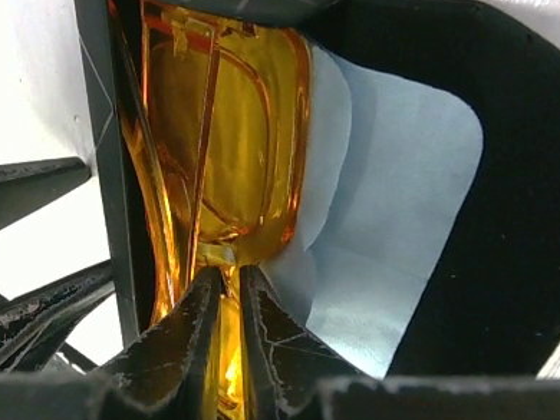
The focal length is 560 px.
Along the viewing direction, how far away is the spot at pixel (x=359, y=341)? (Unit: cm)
14.8 centimetres.
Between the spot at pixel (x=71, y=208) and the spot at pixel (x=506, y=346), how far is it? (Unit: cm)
15.7 centimetres.
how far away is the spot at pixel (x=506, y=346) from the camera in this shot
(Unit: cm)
11.1 centimetres.
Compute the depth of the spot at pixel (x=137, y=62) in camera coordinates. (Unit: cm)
11.1 centimetres.
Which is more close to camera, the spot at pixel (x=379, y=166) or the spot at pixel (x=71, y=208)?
The spot at pixel (x=379, y=166).
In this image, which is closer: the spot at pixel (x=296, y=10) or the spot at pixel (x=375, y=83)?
The spot at pixel (x=296, y=10).
